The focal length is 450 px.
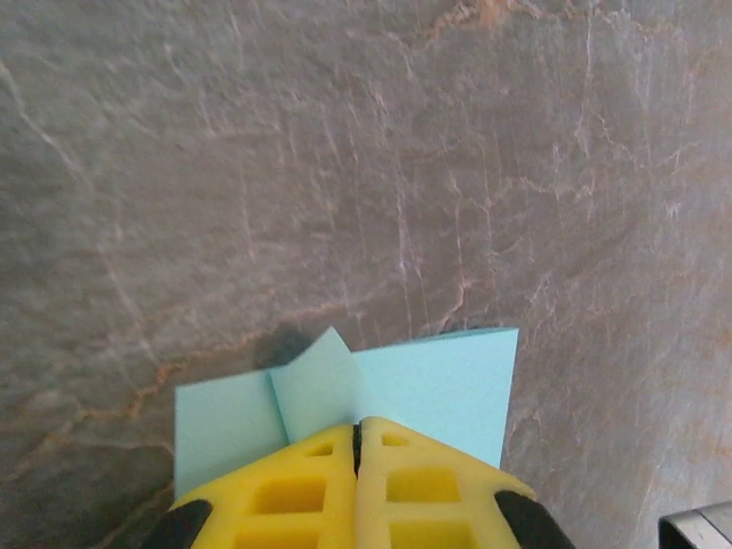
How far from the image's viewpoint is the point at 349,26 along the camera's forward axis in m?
0.08

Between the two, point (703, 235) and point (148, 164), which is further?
point (703, 235)

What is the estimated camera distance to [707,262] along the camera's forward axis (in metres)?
0.34

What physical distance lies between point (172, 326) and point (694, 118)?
32.1 centimetres

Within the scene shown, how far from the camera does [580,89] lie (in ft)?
0.50

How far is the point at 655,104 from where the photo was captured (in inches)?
8.36

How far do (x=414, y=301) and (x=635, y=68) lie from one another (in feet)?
0.54

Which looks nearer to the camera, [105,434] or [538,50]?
[105,434]

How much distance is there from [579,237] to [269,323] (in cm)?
13.4

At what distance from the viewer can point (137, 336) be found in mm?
63

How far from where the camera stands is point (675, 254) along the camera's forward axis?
0.27 metres

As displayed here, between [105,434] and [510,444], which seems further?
[510,444]

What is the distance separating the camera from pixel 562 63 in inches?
5.60

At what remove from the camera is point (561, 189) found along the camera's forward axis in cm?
15.2

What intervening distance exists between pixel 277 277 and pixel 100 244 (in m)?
0.03

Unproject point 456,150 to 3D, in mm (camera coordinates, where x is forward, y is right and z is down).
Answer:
(110, 24, -31)

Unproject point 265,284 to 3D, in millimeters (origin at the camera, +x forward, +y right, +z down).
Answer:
(77, -16, 1)
